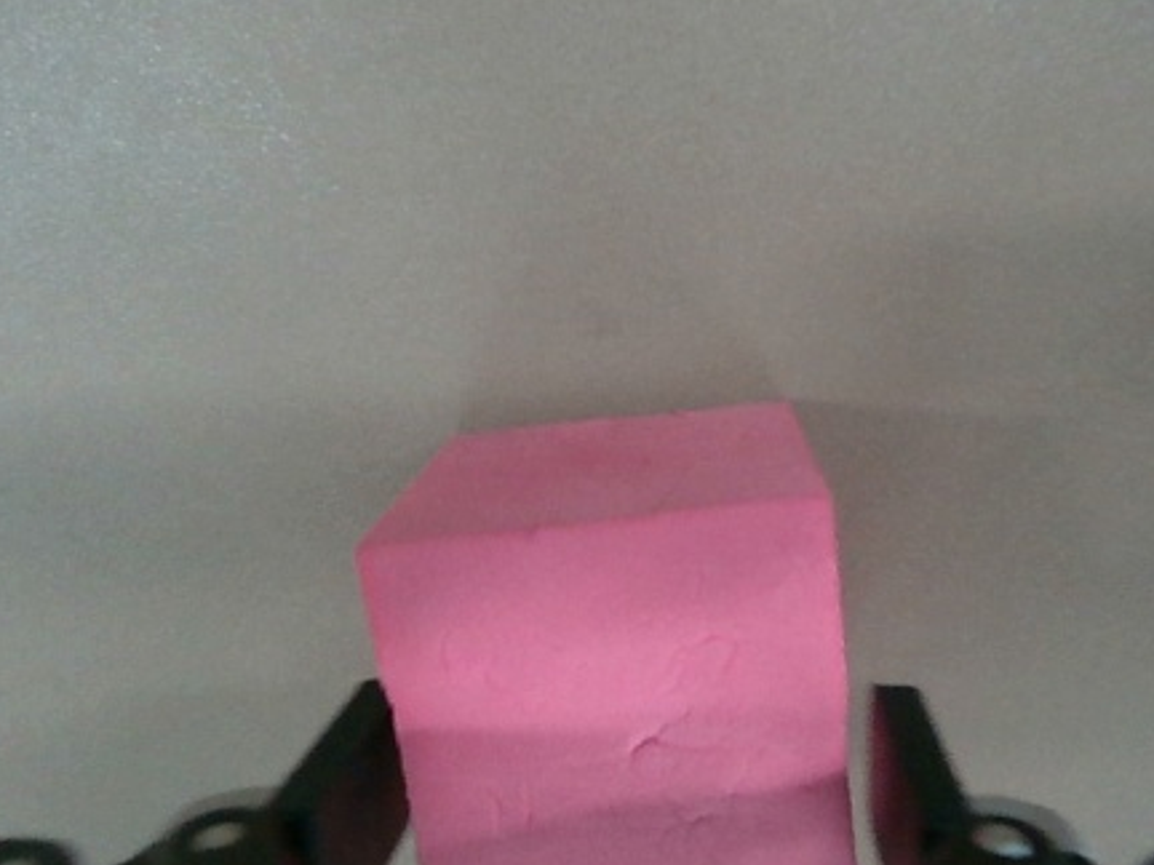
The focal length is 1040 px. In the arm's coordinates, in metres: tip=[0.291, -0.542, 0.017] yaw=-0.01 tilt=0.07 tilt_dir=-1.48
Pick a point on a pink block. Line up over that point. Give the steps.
Pink block: at (602, 599)
Going straight down, the gripper lands at: (638, 763)
Gap right in the image ≈ -0.001 m
Gap up in the image ≈ 0.040 m
Image right, in the arm's axes = (cos(yaw), sin(yaw)) = (cos(-0.01), sin(-0.01)) = (1.000, -0.010)
Image up, in the arm's axes = (-sin(yaw), cos(yaw)) = (0.010, 1.000)
Move = gap right · image right + gap up · image up = -0.001 · (1.000, -0.010) + 0.040 · (0.010, 1.000) = (-0.001, 0.040) m
Goal = tip + move = (0.291, -0.542) + (-0.001, 0.040) = (0.290, -0.502) m
Distance to move = √((-0.001)² + 0.040²) = 0.040 m
Already lined up (within 0.02 m)? 0.040 ≥ 0.02, so no
